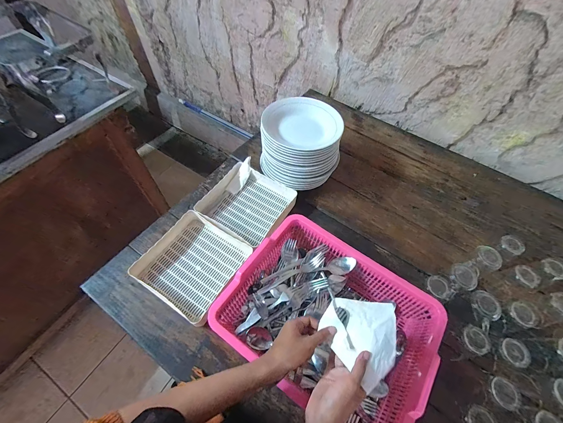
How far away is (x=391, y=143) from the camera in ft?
3.13

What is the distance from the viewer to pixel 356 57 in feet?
3.12

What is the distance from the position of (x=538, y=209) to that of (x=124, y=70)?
2449 mm

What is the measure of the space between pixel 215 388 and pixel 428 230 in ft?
2.29

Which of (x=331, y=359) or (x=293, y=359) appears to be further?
(x=331, y=359)

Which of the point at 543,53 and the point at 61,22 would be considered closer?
the point at 543,53

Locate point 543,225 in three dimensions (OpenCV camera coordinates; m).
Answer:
(0.837, 0.043, 0.812)

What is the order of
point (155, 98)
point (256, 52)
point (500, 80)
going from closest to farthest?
1. point (500, 80)
2. point (256, 52)
3. point (155, 98)

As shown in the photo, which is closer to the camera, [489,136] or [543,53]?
[543,53]

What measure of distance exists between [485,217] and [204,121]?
1635mm

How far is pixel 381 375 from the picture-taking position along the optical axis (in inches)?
14.81

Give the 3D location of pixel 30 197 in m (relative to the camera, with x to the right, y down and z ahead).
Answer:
(-0.784, -0.042, 0.796)

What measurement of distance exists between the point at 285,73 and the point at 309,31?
0.23 meters

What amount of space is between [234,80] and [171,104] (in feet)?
2.22

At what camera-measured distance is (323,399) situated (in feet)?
1.13

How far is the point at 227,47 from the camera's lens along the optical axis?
126.1 cm

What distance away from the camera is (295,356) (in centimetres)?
38.0

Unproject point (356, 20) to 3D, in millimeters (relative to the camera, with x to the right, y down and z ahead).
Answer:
(250, -639, 852)

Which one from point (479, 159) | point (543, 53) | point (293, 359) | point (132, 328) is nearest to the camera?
point (293, 359)

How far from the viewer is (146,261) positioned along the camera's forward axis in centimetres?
63.5

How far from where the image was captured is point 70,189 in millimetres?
913

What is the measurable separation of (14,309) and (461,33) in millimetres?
1751

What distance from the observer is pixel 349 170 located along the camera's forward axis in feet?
2.83
